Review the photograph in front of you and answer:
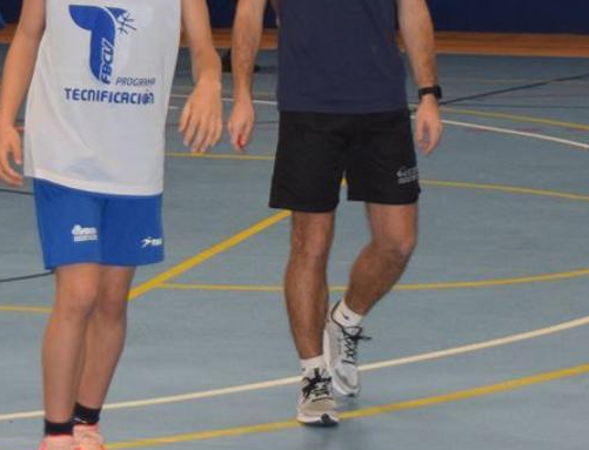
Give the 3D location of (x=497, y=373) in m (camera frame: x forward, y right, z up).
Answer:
(7.14, 0.67, -0.49)

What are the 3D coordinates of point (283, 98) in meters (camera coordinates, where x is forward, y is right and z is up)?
(6.64, -0.03, 0.39)

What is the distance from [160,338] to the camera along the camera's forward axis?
770cm

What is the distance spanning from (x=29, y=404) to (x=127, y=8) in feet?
5.25

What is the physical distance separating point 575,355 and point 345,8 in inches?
64.6

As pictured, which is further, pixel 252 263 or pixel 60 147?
pixel 252 263

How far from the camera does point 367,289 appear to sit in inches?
268

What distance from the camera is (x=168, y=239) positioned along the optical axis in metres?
9.90

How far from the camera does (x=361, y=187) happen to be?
6.63 metres

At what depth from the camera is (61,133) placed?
565cm

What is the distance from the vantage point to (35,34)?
18.6 feet

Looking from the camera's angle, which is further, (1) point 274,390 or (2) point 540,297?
(2) point 540,297

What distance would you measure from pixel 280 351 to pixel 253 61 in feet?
4.21

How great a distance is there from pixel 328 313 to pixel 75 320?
1429mm

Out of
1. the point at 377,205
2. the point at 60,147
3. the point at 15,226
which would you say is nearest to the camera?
the point at 60,147

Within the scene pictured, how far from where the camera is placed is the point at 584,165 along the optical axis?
1229 cm

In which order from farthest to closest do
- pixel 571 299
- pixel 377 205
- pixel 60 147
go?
pixel 571 299, pixel 377 205, pixel 60 147

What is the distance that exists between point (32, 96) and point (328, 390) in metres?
1.39

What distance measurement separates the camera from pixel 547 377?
7.07 m

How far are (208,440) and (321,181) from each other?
839 mm

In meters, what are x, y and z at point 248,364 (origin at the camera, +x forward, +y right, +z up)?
(7.30, -0.15, -0.47)

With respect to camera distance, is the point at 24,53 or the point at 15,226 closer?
the point at 24,53

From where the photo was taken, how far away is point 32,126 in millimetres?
5730
